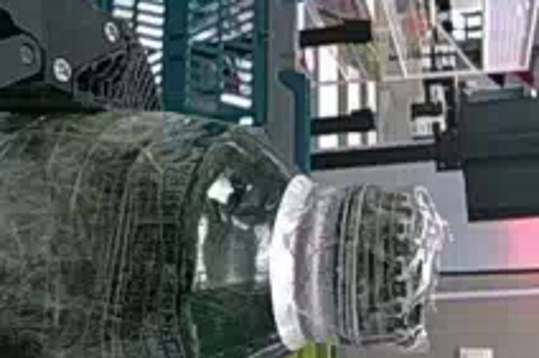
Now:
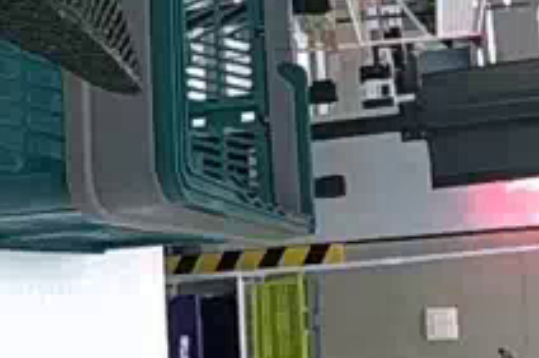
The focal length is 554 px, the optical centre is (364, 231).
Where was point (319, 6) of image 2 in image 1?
[360, 35]
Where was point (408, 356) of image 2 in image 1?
out of view
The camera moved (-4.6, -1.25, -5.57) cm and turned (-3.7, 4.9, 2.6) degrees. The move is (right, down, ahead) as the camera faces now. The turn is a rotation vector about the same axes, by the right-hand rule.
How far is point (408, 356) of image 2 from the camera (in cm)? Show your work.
Same point in image 1: out of view, so can't triangulate
Estimated depth ≈ 220.1 cm
